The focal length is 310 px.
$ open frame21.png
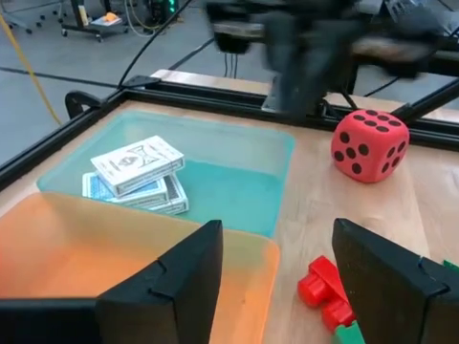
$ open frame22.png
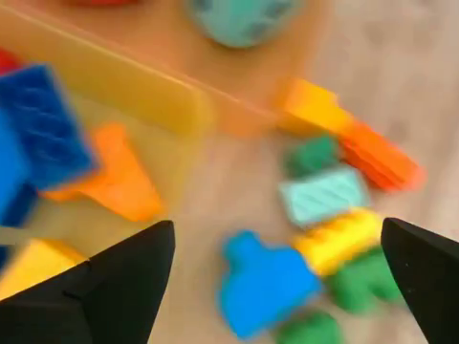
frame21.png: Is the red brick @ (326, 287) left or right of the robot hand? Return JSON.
{"answer": "right"}
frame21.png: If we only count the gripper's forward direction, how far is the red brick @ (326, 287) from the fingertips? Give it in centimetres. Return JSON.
{"answer_cm": 13.2}
